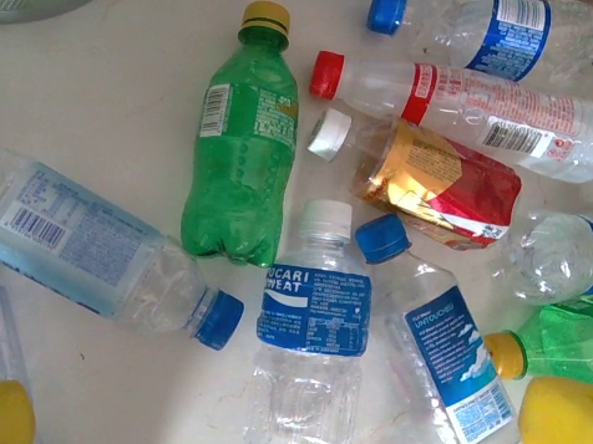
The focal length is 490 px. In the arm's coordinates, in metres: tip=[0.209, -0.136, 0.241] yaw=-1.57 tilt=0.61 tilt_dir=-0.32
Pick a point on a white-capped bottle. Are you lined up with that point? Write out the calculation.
White-capped bottle: pixel (318, 291)
Going straight down, the gripper lands at: (202, 327)
Offset right in the picture ≈ 0.061 m
Offset up in the picture ≈ 0.019 m
Picture right, in the arm's axes = (cos(yaw), sin(yaw)) = (cos(-1.57), sin(-1.57)) = (0.001, -1.000)
Picture up, in the arm's axes = (-sin(yaw), cos(yaw)) = (1.000, 0.001)
Move = offset right * picture right + offset up * picture up = 0.061 * (0.001, -1.000) + 0.019 * (1.000, 0.001) = (0.019, -0.061) m
Target = tip + move = (0.209, -0.136) + (0.019, -0.061) = (0.228, -0.197) m
Distance to move = sqrt(0.019^2 + (-0.061)^2) = 0.064 m
Lined up (within 0.02 m)? 0.064 >= 0.02, so no
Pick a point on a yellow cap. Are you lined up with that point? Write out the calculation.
Yellow cap: pixel (506, 351)
Going straight down, the gripper lands at: (202, 327)
Offset right in the picture ≈ 0.196 m
Offset up in the picture ≈ -0.022 m
Picture right, in the arm's axes = (cos(yaw), sin(yaw)) = (cos(-1.57), sin(-1.57)) = (0.001, -1.000)
Picture up, in the arm's axes = (-sin(yaw), cos(yaw)) = (1.000, 0.001)
Move = offset right * picture right + offset up * picture up = 0.196 * (0.001, -1.000) + (-0.022) * (1.000, 0.001) = (-0.022, -0.196) m
Target = tip + move = (0.209, -0.136) + (-0.022, -0.196) = (0.187, -0.332) m
Distance to move = sqrt((-0.022)^2 + (-0.196)^2) = 0.197 m
Lined up (within 0.02 m)? 0.197 >= 0.02, so no
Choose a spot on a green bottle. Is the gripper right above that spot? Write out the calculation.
Green bottle: pixel (248, 121)
Going straight down, the gripper lands at: (202, 327)
Offset right in the picture ≈ 0.023 m
Offset up in the picture ≈ 0.113 m
Picture right, in the arm's axes = (cos(yaw), sin(yaw)) = (cos(-1.57), sin(-1.57)) = (0.001, -1.000)
Picture up, in the arm's axes = (-sin(yaw), cos(yaw)) = (1.000, 0.001)
Move = offset right * picture right + offset up * picture up = 0.023 * (0.001, -1.000) + 0.113 * (1.000, 0.001) = (0.113, -0.023) m
Target = tip + move = (0.209, -0.136) + (0.113, -0.023) = (0.322, -0.159) m
Distance to move = sqrt(0.113^2 + (-0.023)^2) = 0.115 m
Lined up (within 0.02 m)? 0.115 >= 0.02, so no
